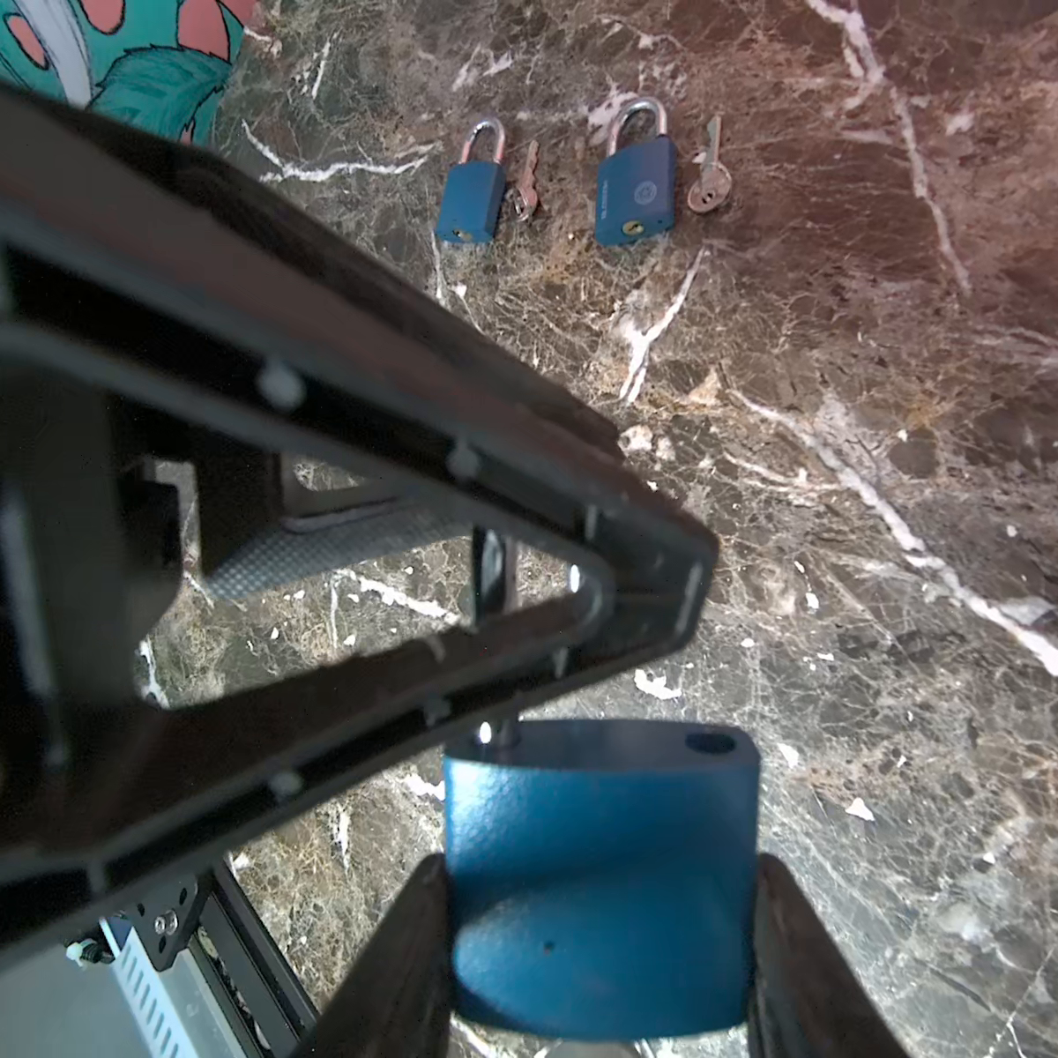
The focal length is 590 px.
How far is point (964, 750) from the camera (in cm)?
19.7
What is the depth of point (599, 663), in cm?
6.8
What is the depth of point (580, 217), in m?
0.30
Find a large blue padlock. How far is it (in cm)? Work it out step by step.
Location: (637, 170)
Opposite edges: (635, 100), (635, 240)
Apparent span = 240 − 100 = 140 px
Actual span ≈ 6.9 cm
Distance from the camera = focal length × actual span / apparent span = 590 × 6.9 / 140 = 29.1 cm
